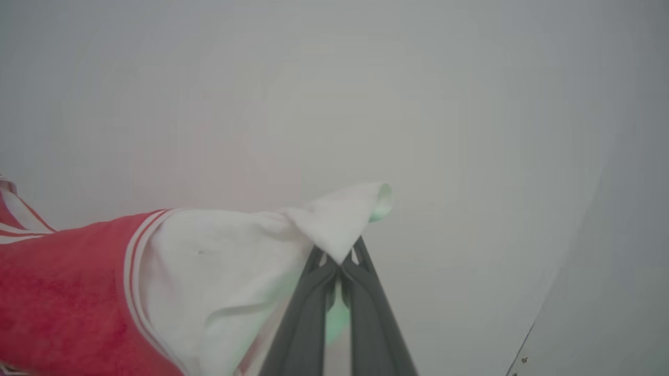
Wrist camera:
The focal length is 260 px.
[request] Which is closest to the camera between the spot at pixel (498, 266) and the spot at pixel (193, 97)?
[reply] spot at pixel (193, 97)
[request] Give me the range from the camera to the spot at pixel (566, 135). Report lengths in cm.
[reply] 29.3
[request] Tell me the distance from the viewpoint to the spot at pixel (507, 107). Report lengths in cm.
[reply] 28.7
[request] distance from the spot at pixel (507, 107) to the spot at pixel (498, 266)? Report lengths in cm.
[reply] 19.4
